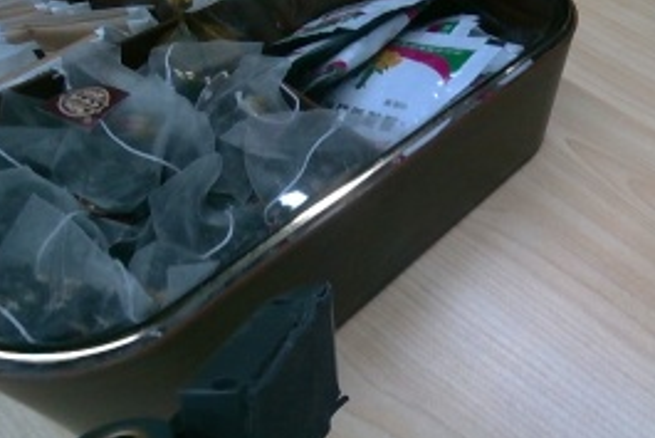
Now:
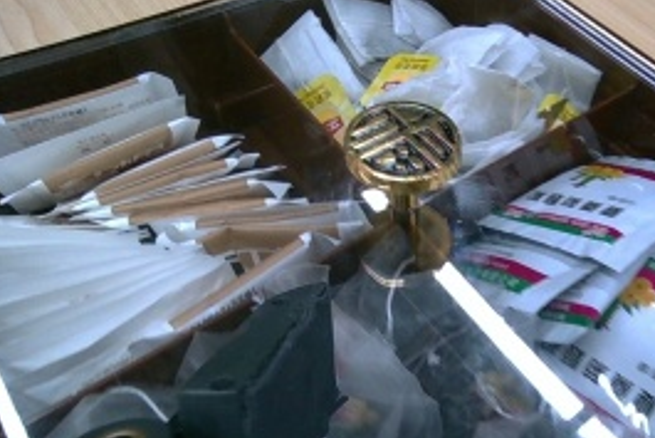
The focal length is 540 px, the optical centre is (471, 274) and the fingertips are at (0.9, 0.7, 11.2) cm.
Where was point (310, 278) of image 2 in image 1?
[104, 55]
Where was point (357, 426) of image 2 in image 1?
[140, 134]
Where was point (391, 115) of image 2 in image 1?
out of view
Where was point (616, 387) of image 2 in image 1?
[368, 120]
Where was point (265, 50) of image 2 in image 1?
out of view
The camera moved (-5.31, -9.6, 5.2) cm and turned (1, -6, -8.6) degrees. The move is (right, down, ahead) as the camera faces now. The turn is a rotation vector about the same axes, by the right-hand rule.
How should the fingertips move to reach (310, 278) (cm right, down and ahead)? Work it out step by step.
In image 1: (104, 55)
Lens distortion: small
With the camera's turn undone = (104, 55) rotated by (-1, 6, 8.6) degrees = (216, 33)
Shift in y = 33 - 278 = -245 px
Pixels from centre = 33 - 274 = -241 px
Depth = (focal length * move down - pixels from centre * move ahead) / shift = (540 * (-9.6) - (-241) * 5.2) / (-245) = (-5184 - (-1253.2)) / (-245) = -3930.8 / (-245) = 16.0 cm
Right of the camera = (x - centre x) * depth / focal length = (310 - 471) * 16.0 / 540 = -4.8 cm
Down from the camera = (y - centre y) * depth / focal length = (278 - 274) * 16.0 / 540 = 0.1 cm
Offset = (right, down, depth) - fingertips = (-4.8, 0.1, 16.0) - (0.9, 0.7, 11.2) = (-5.7, -0.6, 4.8) cm
Is that point where the fingertips would close? no
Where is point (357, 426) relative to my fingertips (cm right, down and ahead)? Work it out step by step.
In image 1: (140, 134)
Lens distortion: small
With the camera's turn undone = (140, 134) rotated by (-1, 6, 8.6) degrees = (236, 110)
Shift in y = 110 - 426 = -316 px
Pixels from centre = 110 - 274 = -164 px
Depth = (focal length * move down - pixels from centre * move ahead) / shift = (540 * (-9.6) - (-164) * 5.2) / (-316) = (-5184 - (-852.8)) / (-316) = -4331.2 / (-316) = 13.7 cm
Right of the camera = (x - centre x) * depth / focal length = (357 - 471) * 13.7 / 540 = -2.9 cm
Down from the camera = (y - centre y) * depth / focal length = (426 - 274) * 13.7 / 540 = 3.9 cm
Offset = (right, down, depth) - fingertips = (-2.9, 3.9, 13.7) - (0.9, 0.7, 11.2) = (-3.8, 3.2, 2.5) cm
Is that point where the fingertips would close? no
